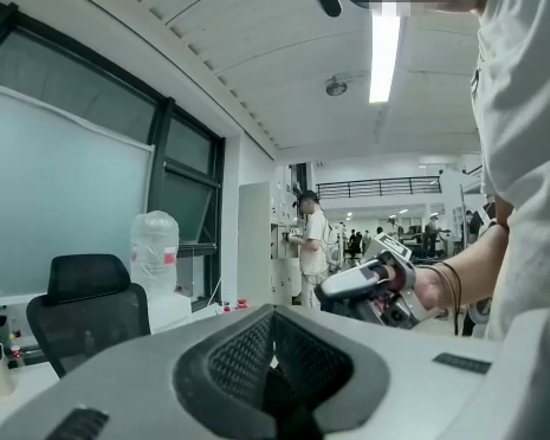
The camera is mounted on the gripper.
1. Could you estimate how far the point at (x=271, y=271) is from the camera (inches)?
It's roughly 75 in from the lens.
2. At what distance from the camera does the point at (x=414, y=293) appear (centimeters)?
About 21 cm.
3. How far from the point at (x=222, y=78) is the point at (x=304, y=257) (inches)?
Roughly 84 in.
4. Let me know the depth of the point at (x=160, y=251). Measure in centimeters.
It's roughly 83 cm from the lens.
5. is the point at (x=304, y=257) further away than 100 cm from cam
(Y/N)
Y
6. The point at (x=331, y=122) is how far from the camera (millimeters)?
Roughly 2420 mm from the viewpoint.
